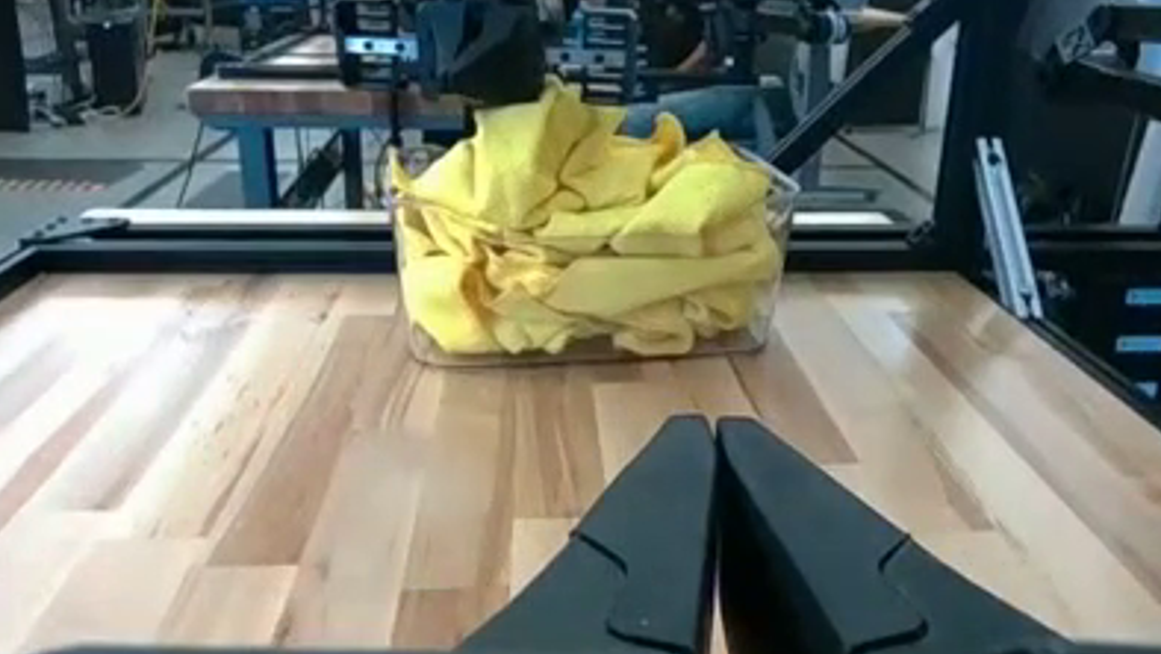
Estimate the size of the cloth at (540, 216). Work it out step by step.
Physical size ~ 23.0 cm
Edges: (398, 215), (766, 220)
Size in the image = sqrt((766 - 398)**2 + (220 - 215)**2) = 368 px
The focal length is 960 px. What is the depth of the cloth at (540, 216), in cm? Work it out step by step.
Distance = focal length * physical size / size in the image = 960 * 23.0 / 368 = 60.0 cm
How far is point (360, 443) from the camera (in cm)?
49.7
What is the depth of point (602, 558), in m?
0.070
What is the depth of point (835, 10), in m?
2.586
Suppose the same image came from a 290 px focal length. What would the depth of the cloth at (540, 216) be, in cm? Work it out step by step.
Distance = focal length * physical size / size in the image = 290 * 23.0 / 368 = 18.1 cm
